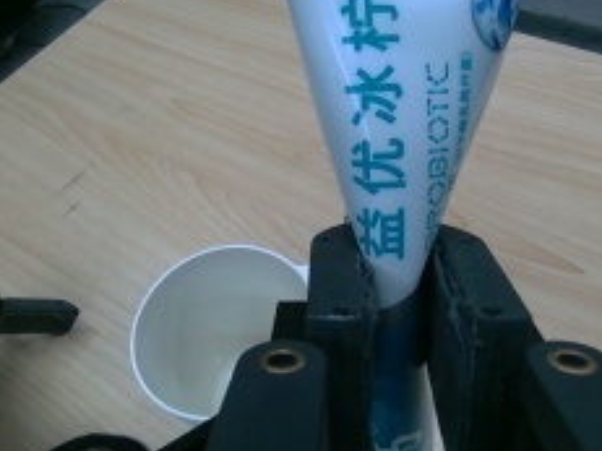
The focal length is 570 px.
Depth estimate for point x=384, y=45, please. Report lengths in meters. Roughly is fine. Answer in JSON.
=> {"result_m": 0.07}
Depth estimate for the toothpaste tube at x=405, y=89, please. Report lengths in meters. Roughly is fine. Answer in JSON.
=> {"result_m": 0.07}
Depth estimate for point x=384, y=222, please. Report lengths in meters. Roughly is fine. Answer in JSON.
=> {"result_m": 0.08}
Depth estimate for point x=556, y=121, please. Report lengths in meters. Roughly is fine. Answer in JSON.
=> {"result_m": 0.38}
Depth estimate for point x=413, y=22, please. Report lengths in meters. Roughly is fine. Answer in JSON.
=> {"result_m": 0.07}
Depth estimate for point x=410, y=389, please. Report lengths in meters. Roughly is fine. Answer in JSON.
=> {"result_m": 0.09}
